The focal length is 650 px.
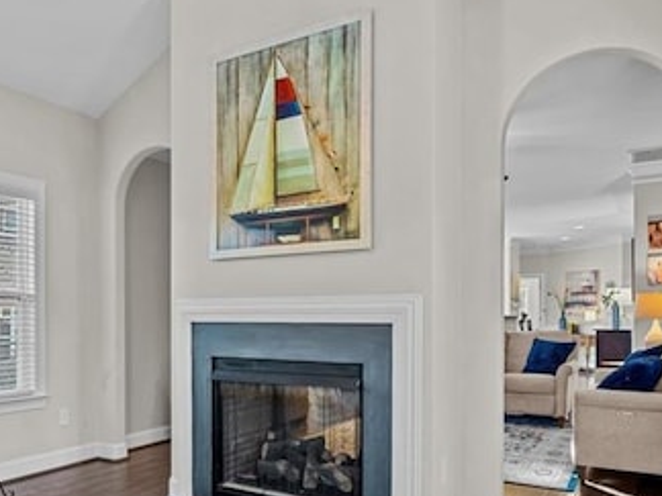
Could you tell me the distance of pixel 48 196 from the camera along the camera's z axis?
4.83 m

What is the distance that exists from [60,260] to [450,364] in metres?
3.10

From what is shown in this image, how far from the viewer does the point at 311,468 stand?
3678mm

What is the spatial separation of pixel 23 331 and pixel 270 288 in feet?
7.12

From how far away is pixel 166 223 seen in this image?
6.22m

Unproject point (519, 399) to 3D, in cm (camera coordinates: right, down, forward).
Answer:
(198, 164, 728)

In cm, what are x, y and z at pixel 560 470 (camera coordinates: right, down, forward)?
(170, 170, 513)

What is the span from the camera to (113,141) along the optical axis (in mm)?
5282

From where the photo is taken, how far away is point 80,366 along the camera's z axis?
198 inches

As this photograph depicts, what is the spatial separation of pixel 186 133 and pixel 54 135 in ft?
4.81

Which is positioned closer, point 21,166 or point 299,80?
point 299,80

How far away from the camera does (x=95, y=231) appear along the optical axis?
17.2ft

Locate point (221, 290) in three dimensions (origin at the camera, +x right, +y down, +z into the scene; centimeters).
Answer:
(-68, 27, 395)

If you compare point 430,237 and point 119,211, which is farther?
point 119,211

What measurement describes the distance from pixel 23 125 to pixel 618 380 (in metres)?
4.69

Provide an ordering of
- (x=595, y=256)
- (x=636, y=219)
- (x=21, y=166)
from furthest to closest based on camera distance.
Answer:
(x=595, y=256) > (x=636, y=219) > (x=21, y=166)

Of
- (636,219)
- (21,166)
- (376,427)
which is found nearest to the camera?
(376,427)

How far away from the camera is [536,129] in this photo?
6.28 metres

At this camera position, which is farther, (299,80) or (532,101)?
(532,101)

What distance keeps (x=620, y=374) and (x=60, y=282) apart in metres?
4.18

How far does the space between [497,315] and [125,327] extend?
10.5ft

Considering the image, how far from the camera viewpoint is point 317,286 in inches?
144

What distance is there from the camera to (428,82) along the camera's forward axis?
11.4ft
